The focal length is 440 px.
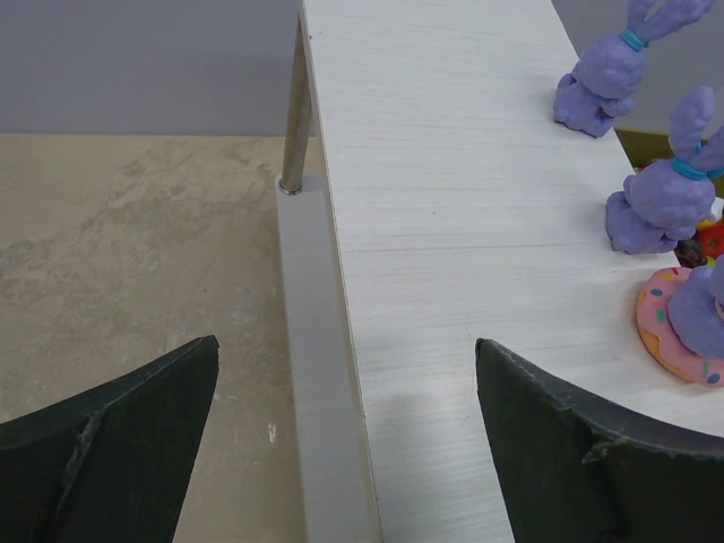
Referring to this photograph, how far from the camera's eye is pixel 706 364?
0.200m

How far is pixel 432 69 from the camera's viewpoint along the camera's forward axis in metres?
0.276

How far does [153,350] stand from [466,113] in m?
0.421

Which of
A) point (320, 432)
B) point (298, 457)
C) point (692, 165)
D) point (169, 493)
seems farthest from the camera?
point (298, 457)

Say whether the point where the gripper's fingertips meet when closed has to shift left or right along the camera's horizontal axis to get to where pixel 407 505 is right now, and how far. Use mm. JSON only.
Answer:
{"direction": "right", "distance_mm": 23}

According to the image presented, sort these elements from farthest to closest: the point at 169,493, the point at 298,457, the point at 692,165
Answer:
the point at 298,457 → the point at 692,165 → the point at 169,493

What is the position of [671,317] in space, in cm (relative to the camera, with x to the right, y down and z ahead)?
(13.7, 1.9, 19.8)

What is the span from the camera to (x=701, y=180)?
0.660 feet

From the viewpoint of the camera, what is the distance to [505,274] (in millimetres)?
220

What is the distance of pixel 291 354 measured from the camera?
0.480 meters

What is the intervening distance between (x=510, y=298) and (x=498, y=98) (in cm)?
13.8

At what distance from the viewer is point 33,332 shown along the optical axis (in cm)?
47.4

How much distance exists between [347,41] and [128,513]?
0.877ft

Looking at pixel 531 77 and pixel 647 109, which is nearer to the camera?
pixel 531 77

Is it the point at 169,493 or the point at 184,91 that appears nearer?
the point at 169,493

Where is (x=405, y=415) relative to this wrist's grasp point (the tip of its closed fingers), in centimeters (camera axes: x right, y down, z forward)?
(2.3, 3.3, 3.1)

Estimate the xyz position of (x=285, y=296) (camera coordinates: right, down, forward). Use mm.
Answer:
(-94, 24, 496)

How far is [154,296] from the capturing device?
519 millimetres

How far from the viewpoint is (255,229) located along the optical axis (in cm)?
58.7

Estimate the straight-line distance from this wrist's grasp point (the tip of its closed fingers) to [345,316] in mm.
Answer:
50

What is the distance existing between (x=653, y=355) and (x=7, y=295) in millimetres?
606

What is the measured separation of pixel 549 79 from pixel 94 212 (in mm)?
532

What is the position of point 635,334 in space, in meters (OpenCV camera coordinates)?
(0.135, 0.030, 0.222)

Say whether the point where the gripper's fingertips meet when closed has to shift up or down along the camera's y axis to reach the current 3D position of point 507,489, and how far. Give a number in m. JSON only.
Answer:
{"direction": "down", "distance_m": 0.033}

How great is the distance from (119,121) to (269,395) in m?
0.419

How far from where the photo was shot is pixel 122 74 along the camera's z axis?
528mm

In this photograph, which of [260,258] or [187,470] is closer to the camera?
[187,470]
